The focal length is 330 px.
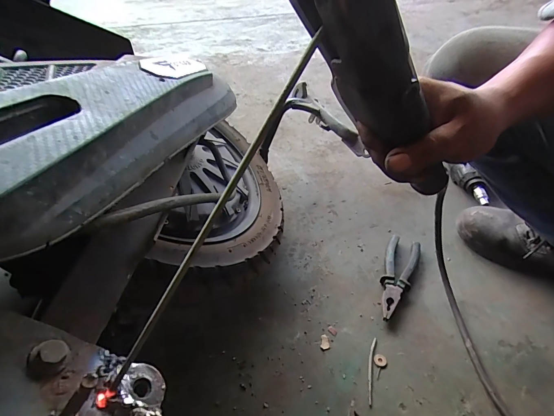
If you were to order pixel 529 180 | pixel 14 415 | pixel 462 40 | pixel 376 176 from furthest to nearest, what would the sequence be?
pixel 376 176 > pixel 529 180 > pixel 462 40 > pixel 14 415

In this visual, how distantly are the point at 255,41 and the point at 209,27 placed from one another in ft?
1.062

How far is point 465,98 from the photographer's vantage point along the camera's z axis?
0.239 metres

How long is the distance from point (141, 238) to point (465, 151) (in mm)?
270

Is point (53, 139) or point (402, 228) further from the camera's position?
point (402, 228)

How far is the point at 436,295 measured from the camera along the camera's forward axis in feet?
1.800

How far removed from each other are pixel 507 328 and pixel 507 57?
39.7cm

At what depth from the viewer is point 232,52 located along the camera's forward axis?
1.309m

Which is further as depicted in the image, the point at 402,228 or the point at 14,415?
the point at 402,228

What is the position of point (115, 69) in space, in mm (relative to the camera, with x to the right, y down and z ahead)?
(-155, -132, 312)

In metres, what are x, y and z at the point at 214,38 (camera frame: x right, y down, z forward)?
(-0.275, -0.750, 1.439)

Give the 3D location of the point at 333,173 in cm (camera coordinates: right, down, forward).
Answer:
(13.3, -8.1, 77.1)

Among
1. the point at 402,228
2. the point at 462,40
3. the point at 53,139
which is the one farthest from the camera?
the point at 402,228

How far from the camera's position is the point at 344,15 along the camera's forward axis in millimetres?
134

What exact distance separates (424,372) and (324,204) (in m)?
0.357

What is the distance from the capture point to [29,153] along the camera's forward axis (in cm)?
19.3

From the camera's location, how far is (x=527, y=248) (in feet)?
1.815

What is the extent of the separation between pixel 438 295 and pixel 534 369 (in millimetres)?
151

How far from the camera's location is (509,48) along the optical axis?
1.220 feet

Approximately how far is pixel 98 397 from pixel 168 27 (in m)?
1.707

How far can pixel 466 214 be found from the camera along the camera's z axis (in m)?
0.617

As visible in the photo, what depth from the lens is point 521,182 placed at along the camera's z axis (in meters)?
0.487

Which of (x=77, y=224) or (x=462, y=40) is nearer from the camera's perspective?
(x=77, y=224)
